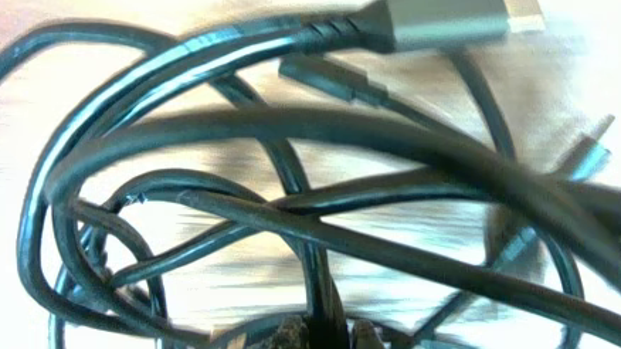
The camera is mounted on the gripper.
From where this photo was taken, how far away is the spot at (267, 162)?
The camera sees the spot at (267, 162) at a depth of 0.17 m.
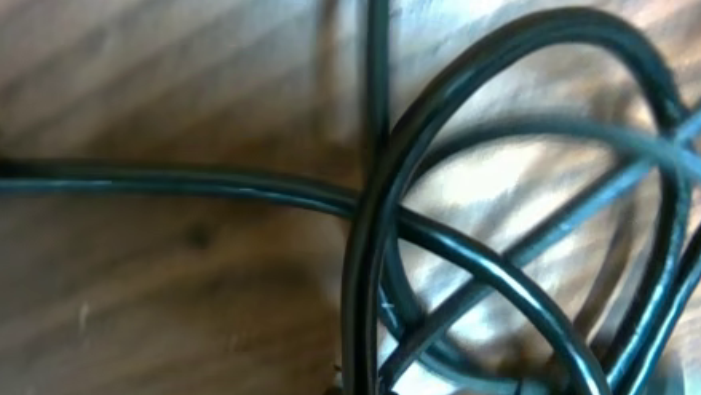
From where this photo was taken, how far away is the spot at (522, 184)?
The camera sees the spot at (522, 184) at a depth of 0.09 m.
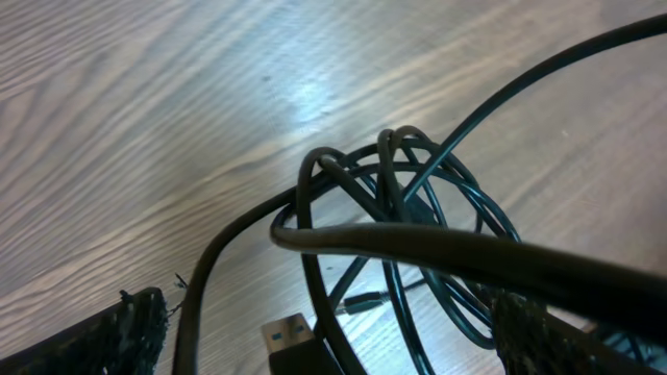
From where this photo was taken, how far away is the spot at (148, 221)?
The camera sees the spot at (148, 221) at a depth of 0.28 m.
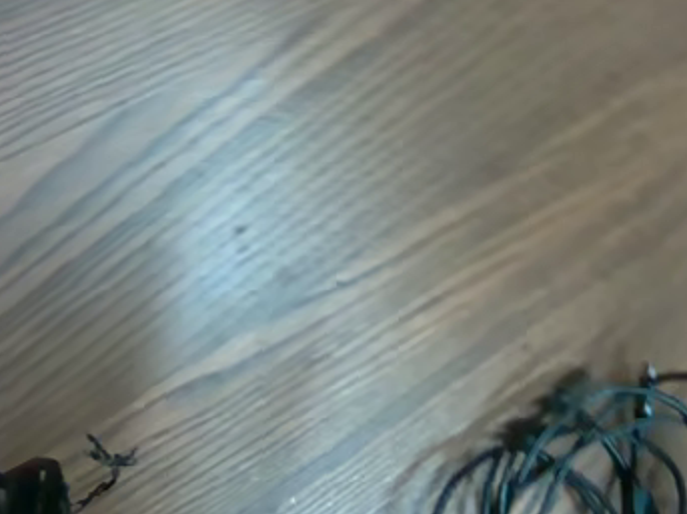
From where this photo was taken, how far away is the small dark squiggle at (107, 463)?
The camera sees the small dark squiggle at (107, 463) at a depth of 0.30 m.
